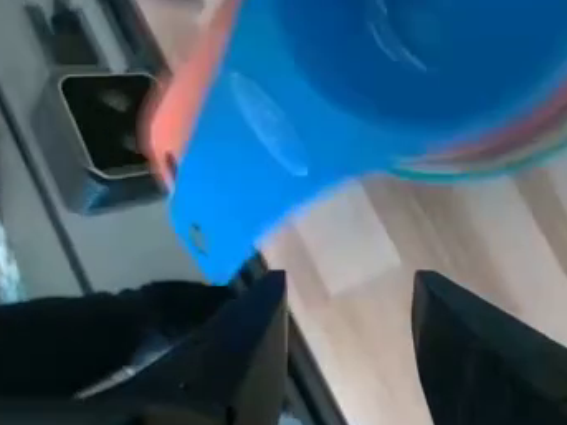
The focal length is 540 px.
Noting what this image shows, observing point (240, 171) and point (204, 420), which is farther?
point (240, 171)

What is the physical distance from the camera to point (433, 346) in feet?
0.297

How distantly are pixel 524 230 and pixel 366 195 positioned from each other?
0.054 m

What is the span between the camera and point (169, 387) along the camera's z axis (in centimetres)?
6.2

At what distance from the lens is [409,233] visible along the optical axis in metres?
0.179

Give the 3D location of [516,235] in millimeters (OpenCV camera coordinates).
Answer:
(70, 7, 158)

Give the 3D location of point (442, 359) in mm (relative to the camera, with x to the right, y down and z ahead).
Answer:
(26, 24, 87)

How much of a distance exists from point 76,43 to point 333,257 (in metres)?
0.137

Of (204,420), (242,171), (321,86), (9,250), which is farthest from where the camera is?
(9,250)

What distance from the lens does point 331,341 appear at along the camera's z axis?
208mm

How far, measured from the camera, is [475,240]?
0.166 m

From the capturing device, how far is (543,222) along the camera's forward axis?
0.152m

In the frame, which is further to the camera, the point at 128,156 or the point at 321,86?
the point at 128,156

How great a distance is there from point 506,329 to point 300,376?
154 mm

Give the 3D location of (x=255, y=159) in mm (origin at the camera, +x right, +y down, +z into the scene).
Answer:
(-7, -13, 135)

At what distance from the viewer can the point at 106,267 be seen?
175.0 centimetres

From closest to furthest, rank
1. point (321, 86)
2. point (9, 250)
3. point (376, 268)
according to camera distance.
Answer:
point (321, 86) < point (376, 268) < point (9, 250)

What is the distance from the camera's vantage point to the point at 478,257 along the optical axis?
0.166 meters

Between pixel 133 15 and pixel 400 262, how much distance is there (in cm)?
16.2

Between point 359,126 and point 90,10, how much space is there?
18.2 centimetres

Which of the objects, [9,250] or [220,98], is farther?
[9,250]

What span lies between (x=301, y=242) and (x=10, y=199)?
7.036 feet

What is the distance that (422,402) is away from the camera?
7.41 inches
